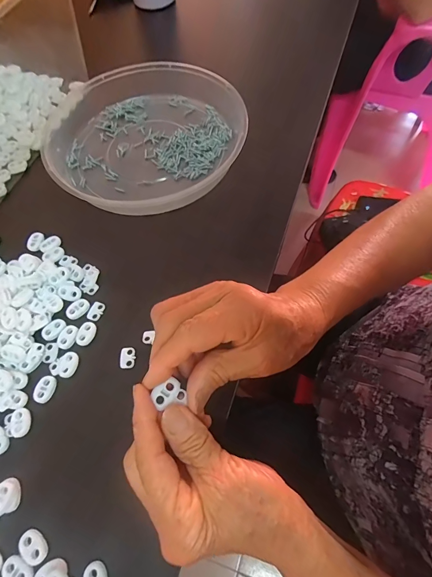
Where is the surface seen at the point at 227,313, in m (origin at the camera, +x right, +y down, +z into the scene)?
(0.007, 0.015, 0.201)

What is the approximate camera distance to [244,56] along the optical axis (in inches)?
24.83

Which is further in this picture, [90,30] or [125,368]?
[90,30]

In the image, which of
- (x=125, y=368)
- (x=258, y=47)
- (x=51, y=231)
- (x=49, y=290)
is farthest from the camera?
(x=258, y=47)

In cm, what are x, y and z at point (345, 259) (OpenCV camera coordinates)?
(10.6, -2.4, 27.6)

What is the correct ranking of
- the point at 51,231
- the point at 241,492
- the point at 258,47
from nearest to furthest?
1. the point at 241,492
2. the point at 51,231
3. the point at 258,47

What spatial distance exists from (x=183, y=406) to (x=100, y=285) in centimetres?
17.4

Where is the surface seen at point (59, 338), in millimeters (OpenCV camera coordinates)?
(-144, 46, 311)

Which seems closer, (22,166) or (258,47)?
(22,166)

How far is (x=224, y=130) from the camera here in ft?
1.398

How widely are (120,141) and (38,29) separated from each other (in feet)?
1.276

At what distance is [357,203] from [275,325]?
0.642 m

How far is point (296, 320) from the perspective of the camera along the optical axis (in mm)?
225

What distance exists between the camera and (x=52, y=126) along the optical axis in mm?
445

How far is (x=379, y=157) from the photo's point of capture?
1534 mm

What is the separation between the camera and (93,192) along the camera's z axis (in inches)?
15.66

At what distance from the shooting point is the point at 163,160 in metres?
0.412

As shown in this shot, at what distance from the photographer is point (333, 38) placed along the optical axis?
22.54 inches

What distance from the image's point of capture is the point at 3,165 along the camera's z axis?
1.378ft

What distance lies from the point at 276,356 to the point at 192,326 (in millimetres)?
57

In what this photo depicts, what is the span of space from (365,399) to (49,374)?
0.961 ft

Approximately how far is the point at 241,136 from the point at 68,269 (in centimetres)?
23.5

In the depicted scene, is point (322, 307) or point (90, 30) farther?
point (90, 30)
